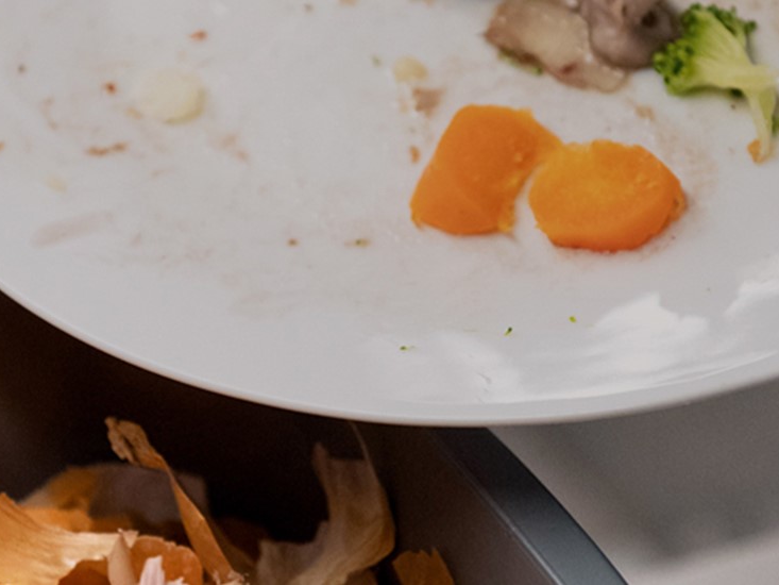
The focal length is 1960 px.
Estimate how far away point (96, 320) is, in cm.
33.7
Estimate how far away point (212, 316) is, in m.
0.346
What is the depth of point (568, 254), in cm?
36.8
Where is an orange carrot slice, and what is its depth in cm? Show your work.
Position in the image: (604, 197)
Edges: (530, 197), (683, 197)
Apparent span = 683 − 530 = 153 px
Physical span ≈ 2.9 cm
Distance = focal length × physical span / apparent span = 1960 × 2.9 / 153 = 37.2 cm
